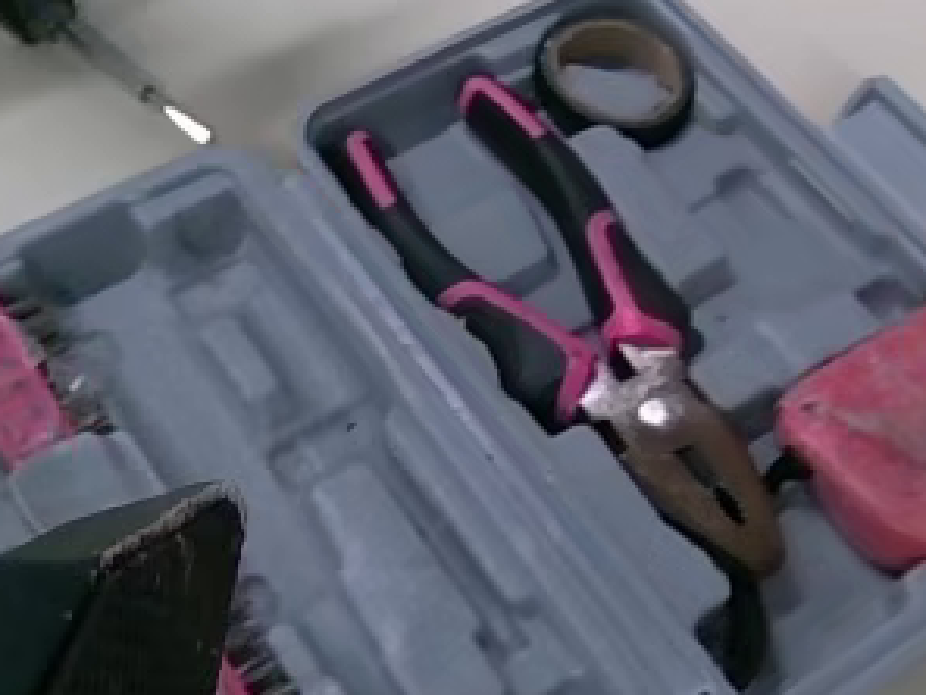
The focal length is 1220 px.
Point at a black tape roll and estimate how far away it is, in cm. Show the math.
Position in the image: (592, 61)
Endpoints: (535, 60), (691, 93)
Apparent size = sqrt((691 - 535)^2 + (93 - 60)^2) = 159 px
True size: about 4.4 cm
Depth = focal length * true size / apparent size = 1220 * 4.4 / 159 = 33.8 cm
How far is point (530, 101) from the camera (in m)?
0.340
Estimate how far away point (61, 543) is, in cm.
8.0
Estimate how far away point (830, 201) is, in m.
0.318
